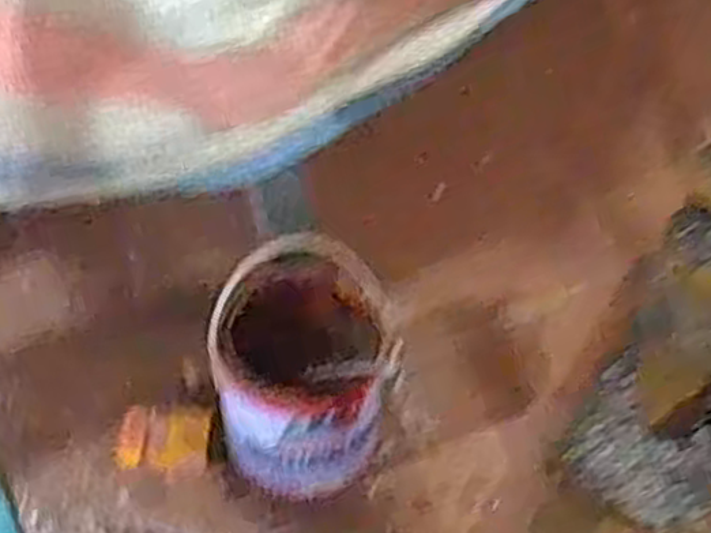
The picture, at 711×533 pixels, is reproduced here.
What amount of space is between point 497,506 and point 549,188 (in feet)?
1.698

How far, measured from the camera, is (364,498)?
3.566 ft

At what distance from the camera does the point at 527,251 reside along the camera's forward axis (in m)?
1.445

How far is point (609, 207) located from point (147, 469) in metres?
0.698

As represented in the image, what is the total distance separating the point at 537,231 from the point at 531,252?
0.103ft

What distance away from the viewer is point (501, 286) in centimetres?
143.5

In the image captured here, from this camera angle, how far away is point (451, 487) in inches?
42.61

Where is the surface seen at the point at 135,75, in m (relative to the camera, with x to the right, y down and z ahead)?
(-0.203, -0.175, 0.974)

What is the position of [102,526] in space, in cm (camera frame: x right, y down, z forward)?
(-26.0, 26.8, 103.9)

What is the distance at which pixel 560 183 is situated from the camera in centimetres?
140.3

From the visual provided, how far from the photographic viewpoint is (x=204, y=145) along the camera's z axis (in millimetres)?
1017

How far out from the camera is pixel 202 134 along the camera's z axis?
1010 mm

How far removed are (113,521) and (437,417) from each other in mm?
366

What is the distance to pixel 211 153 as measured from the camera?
1020mm

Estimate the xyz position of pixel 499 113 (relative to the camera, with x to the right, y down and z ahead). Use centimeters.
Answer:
(19.7, -20.7, 142.2)

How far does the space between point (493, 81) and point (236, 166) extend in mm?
510

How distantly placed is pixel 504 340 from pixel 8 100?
0.579 meters

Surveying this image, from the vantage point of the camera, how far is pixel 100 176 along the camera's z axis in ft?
3.346
